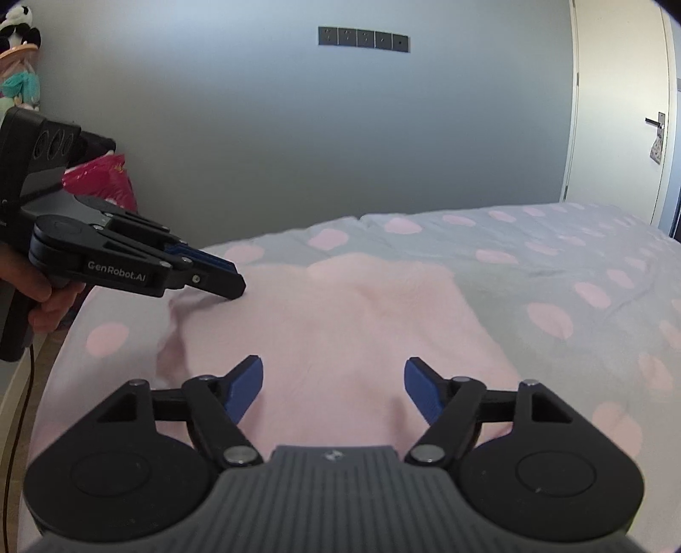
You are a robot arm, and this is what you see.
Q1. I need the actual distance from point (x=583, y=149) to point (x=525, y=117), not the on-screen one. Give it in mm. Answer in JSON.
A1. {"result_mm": 665}

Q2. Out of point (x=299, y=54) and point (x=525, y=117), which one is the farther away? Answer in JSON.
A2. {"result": "point (x=525, y=117)"}

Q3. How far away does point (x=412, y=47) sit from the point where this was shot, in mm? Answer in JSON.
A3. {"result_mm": 1123}

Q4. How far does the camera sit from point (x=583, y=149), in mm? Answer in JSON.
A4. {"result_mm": 1636}

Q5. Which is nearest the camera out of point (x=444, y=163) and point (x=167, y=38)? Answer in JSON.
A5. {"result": "point (x=167, y=38)"}

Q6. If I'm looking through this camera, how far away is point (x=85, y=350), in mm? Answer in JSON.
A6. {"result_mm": 317}

